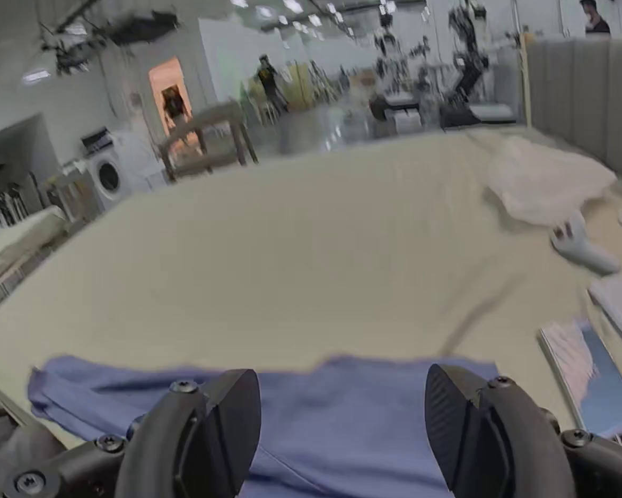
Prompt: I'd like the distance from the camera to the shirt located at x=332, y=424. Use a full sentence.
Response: The photo places the shirt located at x=332, y=424 at a depth of 257mm.

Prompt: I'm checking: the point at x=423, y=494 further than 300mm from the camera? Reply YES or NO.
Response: NO

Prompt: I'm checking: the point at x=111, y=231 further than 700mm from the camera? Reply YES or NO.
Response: YES

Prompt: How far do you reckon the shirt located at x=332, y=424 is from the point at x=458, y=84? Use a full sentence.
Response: The distance separating the shirt located at x=332, y=424 and the point at x=458, y=84 is roughly 2911mm.

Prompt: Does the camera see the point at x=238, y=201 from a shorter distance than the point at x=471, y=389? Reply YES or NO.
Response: NO

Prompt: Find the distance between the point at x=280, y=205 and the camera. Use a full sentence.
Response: As far as I can tell, the point at x=280, y=205 is 771mm from the camera.

